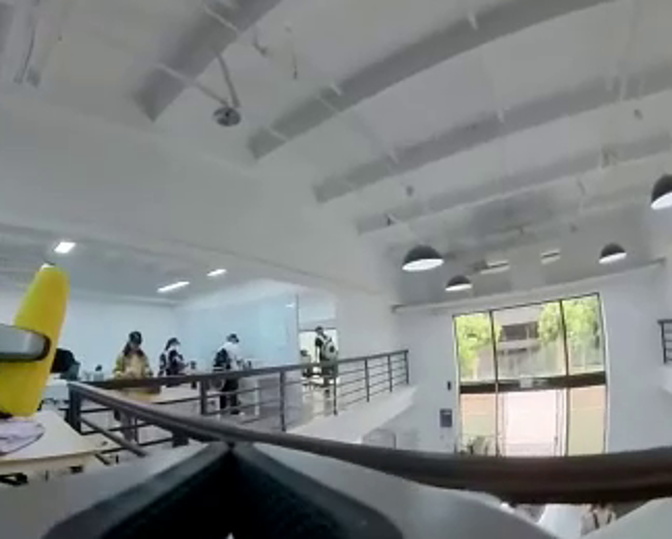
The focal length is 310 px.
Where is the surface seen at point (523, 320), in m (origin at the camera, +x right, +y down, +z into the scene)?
(4.281, 1.070, 7.032)

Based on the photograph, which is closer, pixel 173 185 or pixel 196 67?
pixel 196 67

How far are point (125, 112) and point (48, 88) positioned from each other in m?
0.754

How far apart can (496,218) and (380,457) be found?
22.197 feet

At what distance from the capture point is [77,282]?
458.6cm

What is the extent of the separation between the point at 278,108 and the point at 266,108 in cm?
13.9

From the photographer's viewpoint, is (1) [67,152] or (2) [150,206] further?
(2) [150,206]

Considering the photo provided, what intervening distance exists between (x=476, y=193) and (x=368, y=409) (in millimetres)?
4057

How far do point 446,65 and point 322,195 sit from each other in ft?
8.629

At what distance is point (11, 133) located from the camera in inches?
57.83

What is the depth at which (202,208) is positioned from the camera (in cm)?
308.8

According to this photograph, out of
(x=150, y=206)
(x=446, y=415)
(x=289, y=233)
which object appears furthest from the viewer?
(x=446, y=415)

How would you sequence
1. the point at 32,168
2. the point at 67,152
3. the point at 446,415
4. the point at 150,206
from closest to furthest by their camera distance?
the point at 32,168
the point at 67,152
the point at 150,206
the point at 446,415

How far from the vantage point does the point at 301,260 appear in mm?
4455

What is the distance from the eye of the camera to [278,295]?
18.820 ft

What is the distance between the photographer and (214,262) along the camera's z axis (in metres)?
3.267

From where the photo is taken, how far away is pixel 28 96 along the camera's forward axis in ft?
5.041

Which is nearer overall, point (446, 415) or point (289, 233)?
point (289, 233)

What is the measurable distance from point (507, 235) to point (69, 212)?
24.313 ft

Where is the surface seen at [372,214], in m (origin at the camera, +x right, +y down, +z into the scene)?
(0.699, -1.029, 6.080)

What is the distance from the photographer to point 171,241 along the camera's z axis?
2.648 meters

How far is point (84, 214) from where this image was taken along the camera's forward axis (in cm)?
193.9

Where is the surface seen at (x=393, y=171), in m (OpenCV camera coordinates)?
(0.836, -1.376, 4.506)
